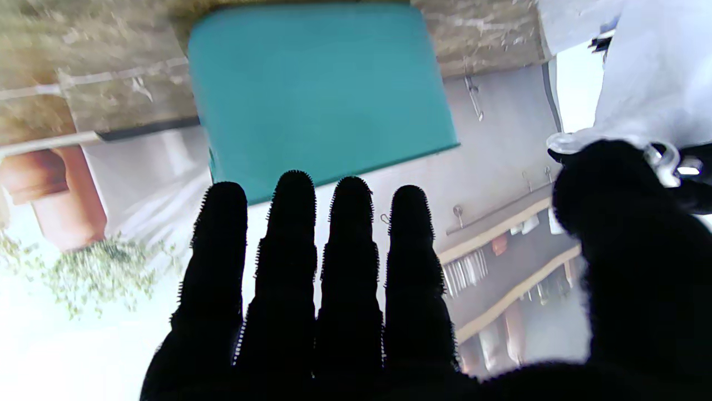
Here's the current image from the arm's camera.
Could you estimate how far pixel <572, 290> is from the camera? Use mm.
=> 1093 millimeters
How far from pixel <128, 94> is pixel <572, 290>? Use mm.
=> 1381 millimeters
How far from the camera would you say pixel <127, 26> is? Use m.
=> 0.214 meters
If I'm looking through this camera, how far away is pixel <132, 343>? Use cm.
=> 50.7 centimeters
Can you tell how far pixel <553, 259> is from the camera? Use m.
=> 1.032 meters
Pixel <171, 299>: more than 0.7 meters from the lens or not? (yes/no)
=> No
